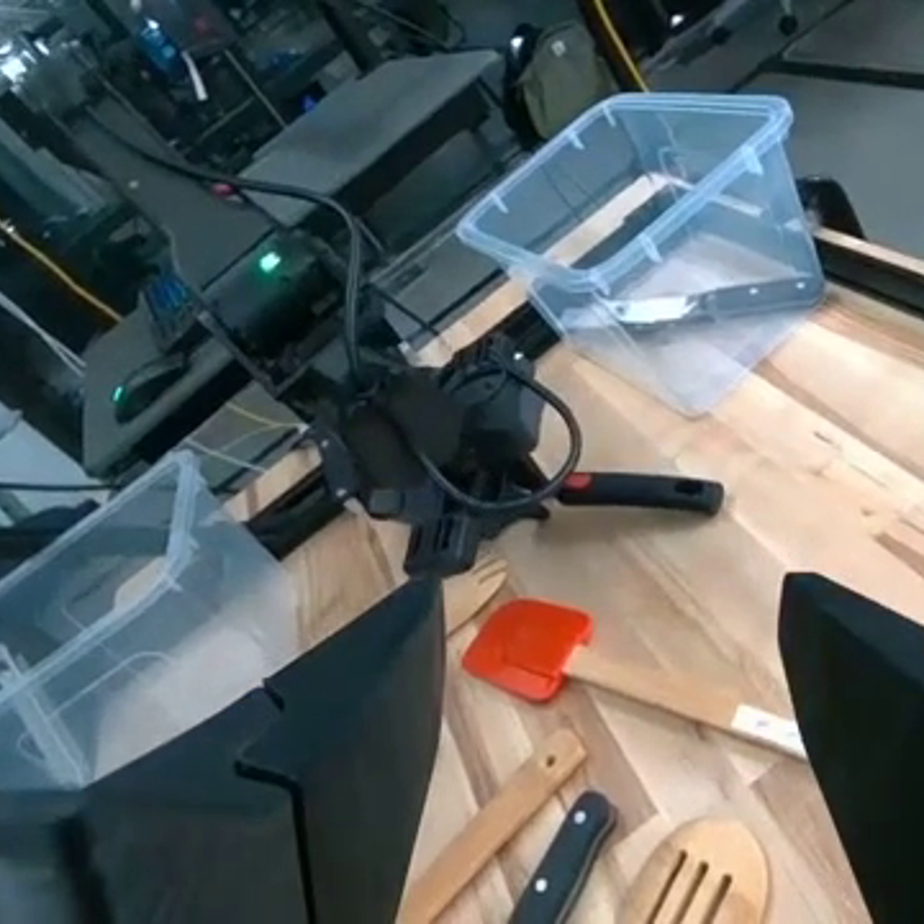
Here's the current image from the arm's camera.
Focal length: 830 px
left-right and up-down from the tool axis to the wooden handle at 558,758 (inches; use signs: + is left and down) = (+0.2, +10.3)
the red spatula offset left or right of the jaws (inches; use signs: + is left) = +0.9
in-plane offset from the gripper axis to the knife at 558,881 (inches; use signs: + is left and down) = (+0.2, +10.9)
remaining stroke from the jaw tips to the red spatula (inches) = 14.1
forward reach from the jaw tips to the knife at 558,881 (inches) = 8.2
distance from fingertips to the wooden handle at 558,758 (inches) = 15.0
